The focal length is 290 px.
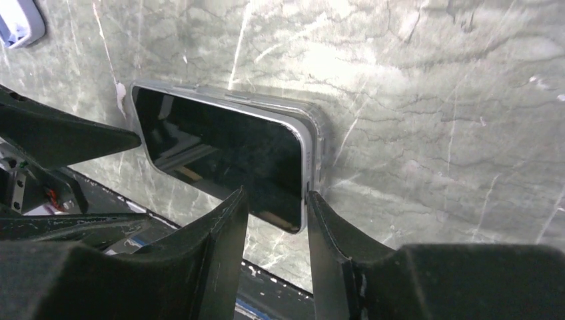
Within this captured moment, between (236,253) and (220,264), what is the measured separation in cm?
2.6

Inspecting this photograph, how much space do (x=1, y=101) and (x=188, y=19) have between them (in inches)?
5.41

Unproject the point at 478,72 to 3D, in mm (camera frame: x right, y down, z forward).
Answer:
(73, -33, 110)

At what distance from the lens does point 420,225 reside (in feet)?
0.496

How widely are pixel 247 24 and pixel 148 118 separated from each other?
0.107 metres

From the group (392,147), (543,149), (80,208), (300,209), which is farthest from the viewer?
(80,208)

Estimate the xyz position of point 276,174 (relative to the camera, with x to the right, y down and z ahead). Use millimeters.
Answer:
(-6, 9, 161)

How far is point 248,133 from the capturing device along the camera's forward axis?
158mm

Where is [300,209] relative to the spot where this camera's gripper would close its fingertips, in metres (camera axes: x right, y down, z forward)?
(0.013, 0.009, 0.013)

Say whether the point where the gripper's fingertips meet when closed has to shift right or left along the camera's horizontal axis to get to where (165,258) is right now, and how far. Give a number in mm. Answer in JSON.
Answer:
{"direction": "left", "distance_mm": 19}

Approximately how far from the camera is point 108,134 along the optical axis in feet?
0.753

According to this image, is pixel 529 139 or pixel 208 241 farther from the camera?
pixel 529 139

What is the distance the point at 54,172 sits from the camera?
380 mm

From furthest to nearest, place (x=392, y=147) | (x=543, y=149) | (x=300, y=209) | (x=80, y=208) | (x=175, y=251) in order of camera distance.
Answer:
(x=80, y=208), (x=300, y=209), (x=392, y=147), (x=543, y=149), (x=175, y=251)

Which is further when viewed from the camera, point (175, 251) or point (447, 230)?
point (447, 230)

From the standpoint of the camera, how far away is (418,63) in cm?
11.9

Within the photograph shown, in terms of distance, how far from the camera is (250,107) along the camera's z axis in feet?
0.511

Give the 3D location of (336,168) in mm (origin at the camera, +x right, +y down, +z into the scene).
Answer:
(27, 5, 162)

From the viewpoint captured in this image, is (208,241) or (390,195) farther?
(390,195)

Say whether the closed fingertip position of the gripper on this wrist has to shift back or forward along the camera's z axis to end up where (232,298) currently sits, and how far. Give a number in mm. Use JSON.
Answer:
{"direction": "back", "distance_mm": 45}

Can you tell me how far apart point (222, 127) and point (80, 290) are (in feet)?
0.459

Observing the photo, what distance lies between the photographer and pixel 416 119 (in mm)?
129

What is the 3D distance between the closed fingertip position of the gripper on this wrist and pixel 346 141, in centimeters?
4.6

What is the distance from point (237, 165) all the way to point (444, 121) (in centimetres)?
11.3

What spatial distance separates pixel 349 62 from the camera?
0.133 metres

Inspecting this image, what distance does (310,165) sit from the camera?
0.148m

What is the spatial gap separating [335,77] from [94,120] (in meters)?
0.251
